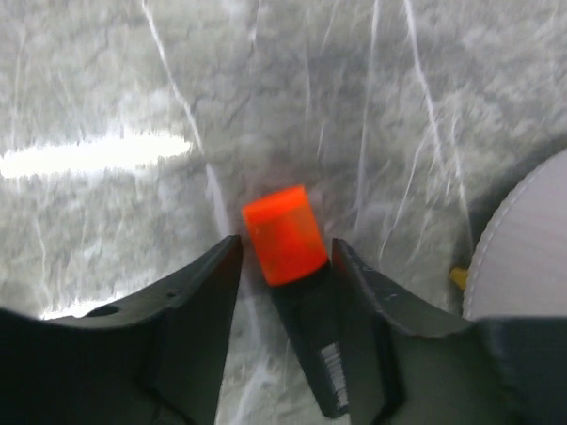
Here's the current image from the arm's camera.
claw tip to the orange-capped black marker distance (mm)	18
